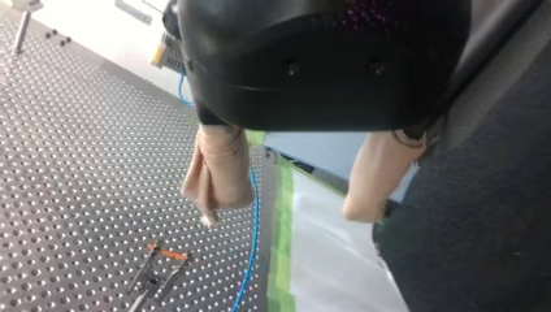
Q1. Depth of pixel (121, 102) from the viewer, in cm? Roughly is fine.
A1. 79

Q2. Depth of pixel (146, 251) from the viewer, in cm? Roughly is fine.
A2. 54

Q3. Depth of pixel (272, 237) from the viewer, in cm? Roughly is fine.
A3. 73

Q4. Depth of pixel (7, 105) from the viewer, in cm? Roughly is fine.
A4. 60

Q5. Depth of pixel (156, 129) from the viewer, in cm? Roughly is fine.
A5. 79

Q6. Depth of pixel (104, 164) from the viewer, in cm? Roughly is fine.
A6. 62

